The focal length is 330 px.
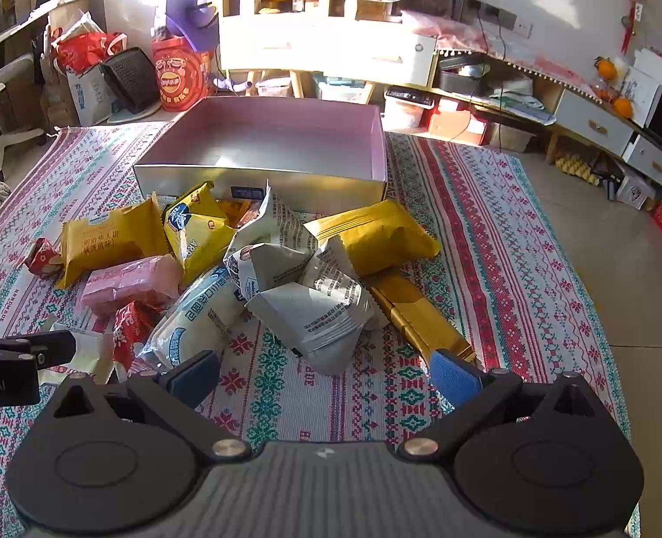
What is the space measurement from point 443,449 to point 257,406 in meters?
0.154

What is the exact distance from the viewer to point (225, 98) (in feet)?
1.302

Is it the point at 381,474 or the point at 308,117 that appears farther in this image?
the point at 308,117

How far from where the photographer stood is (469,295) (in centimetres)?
25.6

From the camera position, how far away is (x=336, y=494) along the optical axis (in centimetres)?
4.3

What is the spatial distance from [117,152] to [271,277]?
378 mm

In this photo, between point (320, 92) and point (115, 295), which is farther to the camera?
point (320, 92)

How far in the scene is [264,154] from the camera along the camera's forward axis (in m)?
0.372

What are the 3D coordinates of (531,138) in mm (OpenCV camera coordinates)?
(874, -573, 1142)

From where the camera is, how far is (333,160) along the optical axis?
14.61 inches

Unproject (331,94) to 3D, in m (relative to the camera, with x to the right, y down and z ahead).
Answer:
(0.004, -0.673, 1.132)

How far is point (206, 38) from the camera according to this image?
0.978 m

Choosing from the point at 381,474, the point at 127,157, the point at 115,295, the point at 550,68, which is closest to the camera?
the point at 381,474

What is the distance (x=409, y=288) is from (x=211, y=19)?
1.273 metres

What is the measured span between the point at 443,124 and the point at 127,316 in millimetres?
1231

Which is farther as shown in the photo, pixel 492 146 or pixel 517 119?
pixel 492 146

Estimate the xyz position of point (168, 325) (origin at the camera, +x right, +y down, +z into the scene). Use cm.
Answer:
(-10.0, 3.5, 18.2)

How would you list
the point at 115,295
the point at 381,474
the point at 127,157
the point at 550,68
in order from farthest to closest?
the point at 550,68
the point at 127,157
the point at 115,295
the point at 381,474

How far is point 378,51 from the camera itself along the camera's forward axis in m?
0.935

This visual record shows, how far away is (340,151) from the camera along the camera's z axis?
388mm

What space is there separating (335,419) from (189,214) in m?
0.182

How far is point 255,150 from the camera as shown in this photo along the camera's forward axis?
0.375m

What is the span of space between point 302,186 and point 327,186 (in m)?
0.022
